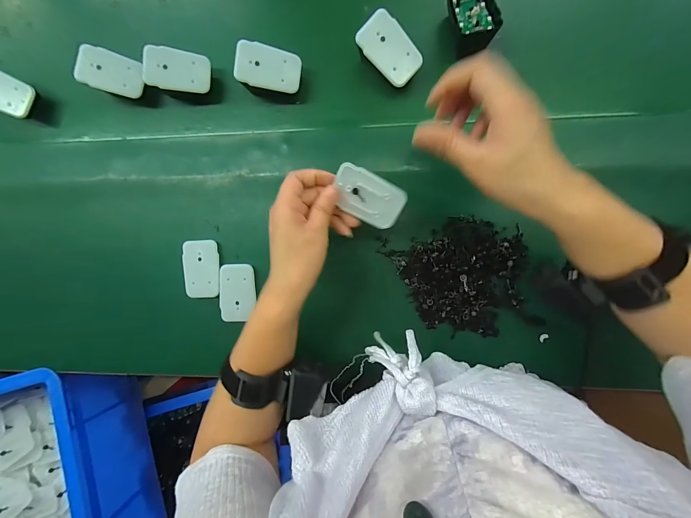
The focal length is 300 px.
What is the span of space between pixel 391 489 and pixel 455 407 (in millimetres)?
66

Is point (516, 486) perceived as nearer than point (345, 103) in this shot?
Yes

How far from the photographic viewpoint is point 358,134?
1.187 feet

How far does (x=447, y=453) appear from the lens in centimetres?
18.9

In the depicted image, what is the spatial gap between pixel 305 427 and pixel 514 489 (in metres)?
0.14

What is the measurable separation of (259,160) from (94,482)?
0.48 meters

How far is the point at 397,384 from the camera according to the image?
224 millimetres

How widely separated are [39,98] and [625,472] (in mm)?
643

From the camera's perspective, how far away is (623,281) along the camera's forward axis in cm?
22.8

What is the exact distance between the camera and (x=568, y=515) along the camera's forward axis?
15.0 centimetres

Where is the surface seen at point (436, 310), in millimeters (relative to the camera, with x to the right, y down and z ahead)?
(103, 58, 343)

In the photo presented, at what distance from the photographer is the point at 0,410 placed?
45.9 cm

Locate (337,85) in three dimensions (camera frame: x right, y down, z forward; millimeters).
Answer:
(-9, -208, 361)

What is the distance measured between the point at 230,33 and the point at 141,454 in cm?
62.9

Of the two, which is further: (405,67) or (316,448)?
(405,67)

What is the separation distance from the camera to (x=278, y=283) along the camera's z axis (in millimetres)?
263

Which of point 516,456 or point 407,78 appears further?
point 407,78

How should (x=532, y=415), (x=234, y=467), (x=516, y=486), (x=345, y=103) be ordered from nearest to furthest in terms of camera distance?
1. (x=516, y=486)
2. (x=532, y=415)
3. (x=234, y=467)
4. (x=345, y=103)

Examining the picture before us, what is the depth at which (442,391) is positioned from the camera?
22.0 centimetres

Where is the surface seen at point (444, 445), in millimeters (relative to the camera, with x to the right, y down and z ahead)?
(63, 119, 192)

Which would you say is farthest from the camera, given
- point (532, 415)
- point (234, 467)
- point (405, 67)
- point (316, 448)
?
point (405, 67)

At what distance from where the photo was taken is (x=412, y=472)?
0.18 meters

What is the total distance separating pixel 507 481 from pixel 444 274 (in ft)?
0.65
